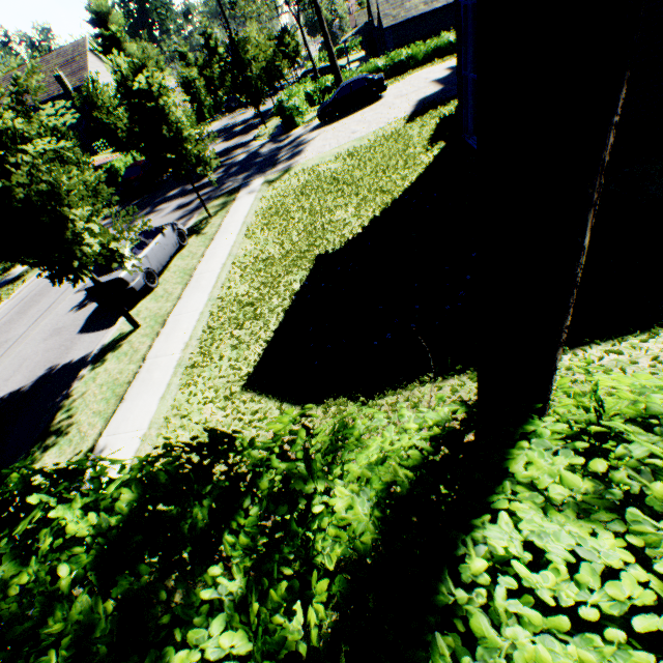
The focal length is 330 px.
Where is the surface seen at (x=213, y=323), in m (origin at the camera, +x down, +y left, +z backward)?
(-0.22, 3.31, -9.33)

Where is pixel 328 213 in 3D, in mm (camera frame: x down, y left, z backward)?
(-4287, 94, -12086)

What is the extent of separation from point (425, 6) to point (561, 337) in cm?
4083

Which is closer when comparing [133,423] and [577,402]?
[577,402]

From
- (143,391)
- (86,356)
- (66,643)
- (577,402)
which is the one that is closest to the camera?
(66,643)

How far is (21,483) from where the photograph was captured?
9.92ft

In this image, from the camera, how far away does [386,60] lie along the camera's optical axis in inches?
1165

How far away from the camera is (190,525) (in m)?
2.10

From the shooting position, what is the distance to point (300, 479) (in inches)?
88.0

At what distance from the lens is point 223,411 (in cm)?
686

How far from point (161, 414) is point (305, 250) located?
250 inches

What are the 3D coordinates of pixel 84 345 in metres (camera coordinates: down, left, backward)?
(0.45, 7.92, -10.63)

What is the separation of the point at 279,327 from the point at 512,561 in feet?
23.5

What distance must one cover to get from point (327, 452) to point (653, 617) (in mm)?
1721

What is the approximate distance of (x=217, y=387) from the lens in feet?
24.1

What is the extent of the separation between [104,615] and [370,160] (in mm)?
15138

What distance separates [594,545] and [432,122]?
650 inches

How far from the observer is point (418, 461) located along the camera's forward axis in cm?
213

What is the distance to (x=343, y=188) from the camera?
13.0 m

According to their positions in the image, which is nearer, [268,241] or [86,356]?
[86,356]

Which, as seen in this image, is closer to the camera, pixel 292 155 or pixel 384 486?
pixel 384 486

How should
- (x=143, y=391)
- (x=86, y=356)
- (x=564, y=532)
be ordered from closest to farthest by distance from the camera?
(x=564, y=532)
(x=143, y=391)
(x=86, y=356)

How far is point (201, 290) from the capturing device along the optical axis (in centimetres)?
1083
